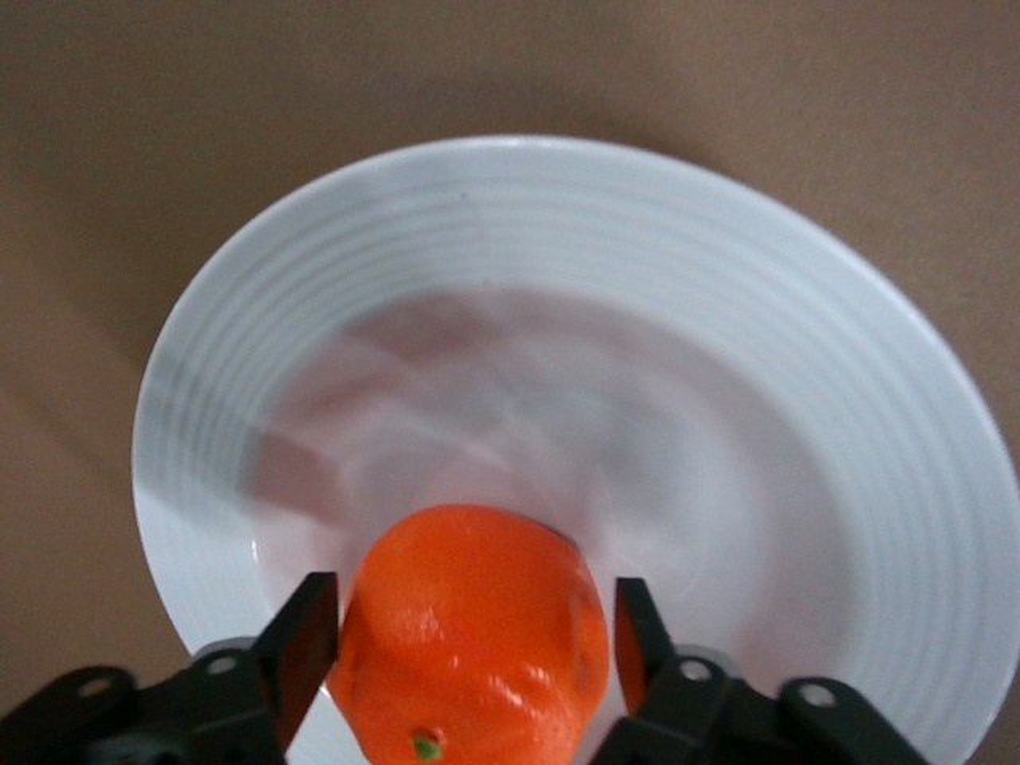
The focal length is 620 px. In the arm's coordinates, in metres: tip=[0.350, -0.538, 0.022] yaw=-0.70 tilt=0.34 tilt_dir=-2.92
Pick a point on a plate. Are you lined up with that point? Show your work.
Plate: pixel (797, 353)
Where the gripper would land: (476, 622)
Gap right in the image ≈ 0.069 m
Gap up in the image ≈ 0.078 m
Image right, in the arm's axes = (cos(yaw), sin(yaw)) = (cos(-0.70), sin(-0.70)) = (0.765, -0.644)
Image up, in the arm's axes = (-sin(yaw), cos(yaw)) = (0.644, 0.765)
Move = gap right × image right + gap up × image up = 0.069 × (0.765, -0.644) + 0.078 × (0.644, 0.765) = (0.103, 0.015) m
Target = tip + move = (0.350, -0.538) + (0.103, 0.015) = (0.453, -0.523) m
Length of the move = √(0.103² + 0.015²) = 0.104 m
Lined up (within 0.02 m)? 0.104 ≥ 0.02, so no
